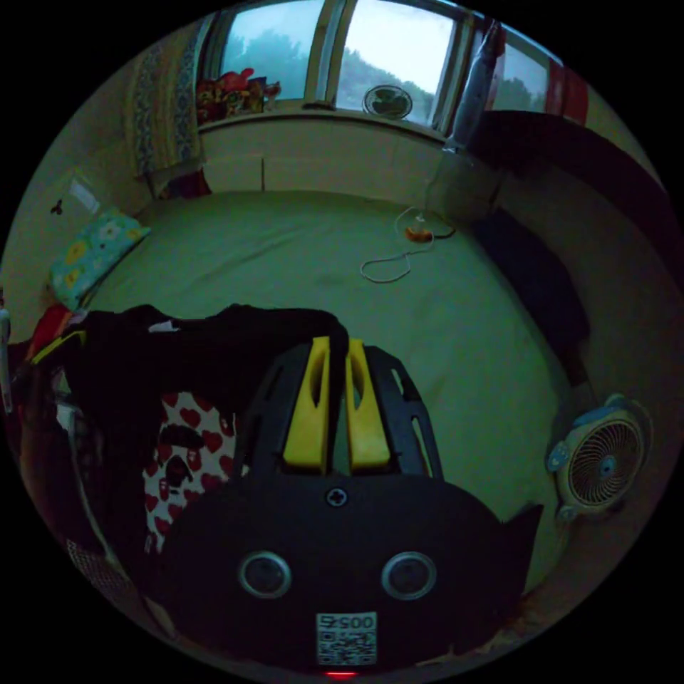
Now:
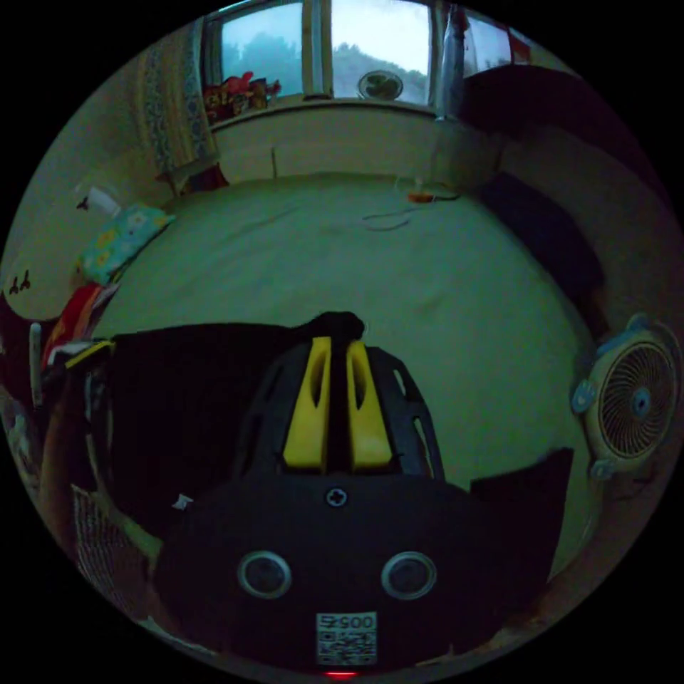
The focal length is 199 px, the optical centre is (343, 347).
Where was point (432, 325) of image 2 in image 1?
[434, 410]
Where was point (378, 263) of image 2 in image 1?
[382, 331]
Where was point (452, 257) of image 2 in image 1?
[452, 320]
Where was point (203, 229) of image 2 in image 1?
[181, 252]
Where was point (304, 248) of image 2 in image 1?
[300, 302]
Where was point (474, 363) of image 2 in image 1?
[468, 445]
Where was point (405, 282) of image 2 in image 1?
[409, 357]
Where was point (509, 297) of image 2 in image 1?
[501, 365]
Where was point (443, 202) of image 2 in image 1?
[440, 241]
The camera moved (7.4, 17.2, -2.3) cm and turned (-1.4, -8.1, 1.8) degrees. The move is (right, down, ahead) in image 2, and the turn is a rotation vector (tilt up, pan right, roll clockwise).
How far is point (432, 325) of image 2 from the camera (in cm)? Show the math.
Same point in image 1: (434, 410)
Lens distortion: too large to triangulate
Depth ≈ 40.4 cm
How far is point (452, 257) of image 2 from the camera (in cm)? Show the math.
Same point in image 1: (452, 320)
Lens distortion: too large to triangulate
Depth ≈ 53.9 cm
